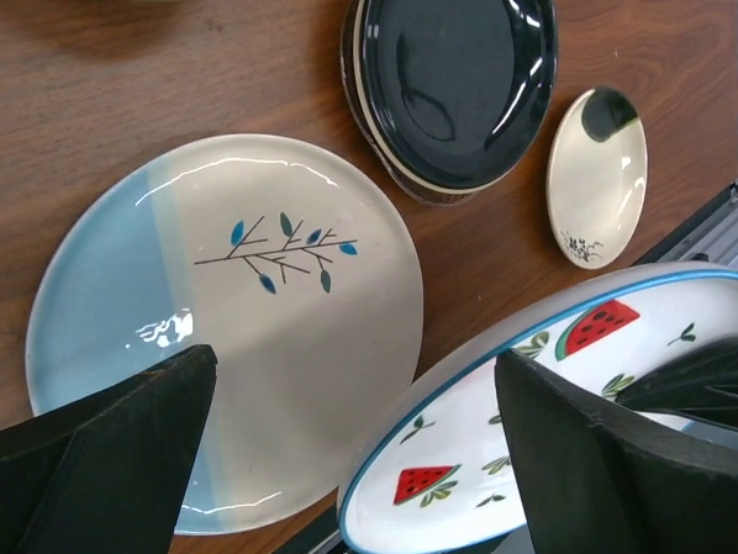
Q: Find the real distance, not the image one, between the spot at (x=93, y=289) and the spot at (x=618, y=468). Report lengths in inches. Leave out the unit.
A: 8.1
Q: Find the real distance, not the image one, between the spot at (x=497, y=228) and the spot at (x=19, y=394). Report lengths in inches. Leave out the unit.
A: 11.9
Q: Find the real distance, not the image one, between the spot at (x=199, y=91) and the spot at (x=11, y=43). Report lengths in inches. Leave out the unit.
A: 2.7
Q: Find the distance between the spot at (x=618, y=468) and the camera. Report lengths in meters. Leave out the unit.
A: 0.073
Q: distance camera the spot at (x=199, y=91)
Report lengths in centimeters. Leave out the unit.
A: 22.5
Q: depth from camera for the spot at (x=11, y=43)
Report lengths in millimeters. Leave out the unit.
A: 185
